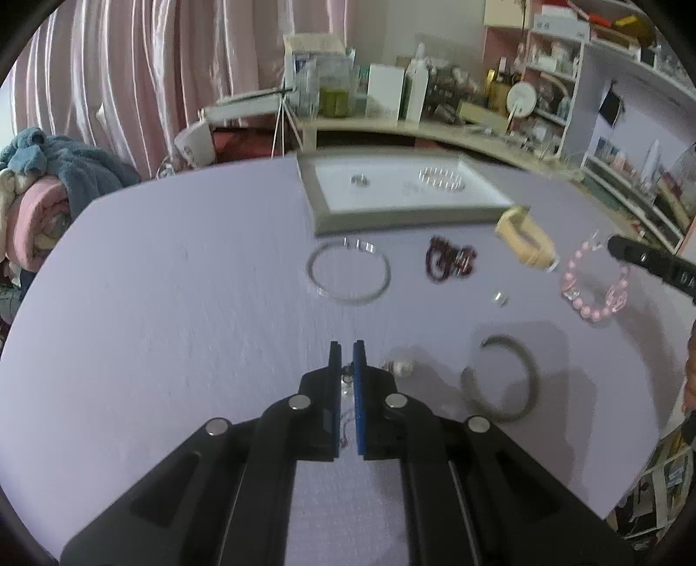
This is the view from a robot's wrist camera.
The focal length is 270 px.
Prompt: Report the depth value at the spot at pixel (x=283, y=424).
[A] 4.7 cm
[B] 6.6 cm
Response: [B] 6.6 cm

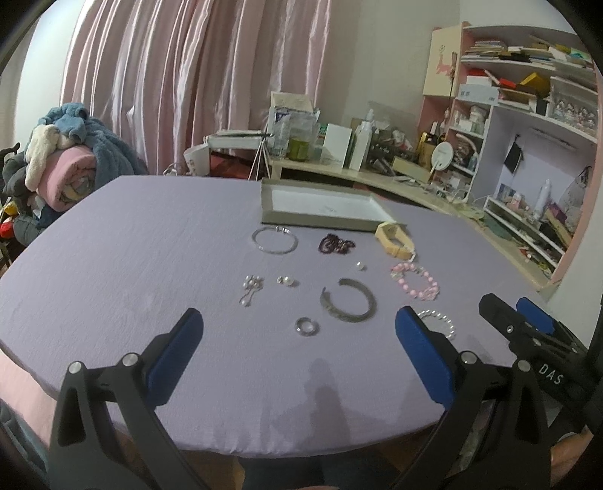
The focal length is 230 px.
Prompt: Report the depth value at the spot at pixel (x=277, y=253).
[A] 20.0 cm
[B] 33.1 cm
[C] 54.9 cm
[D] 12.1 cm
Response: [B] 33.1 cm

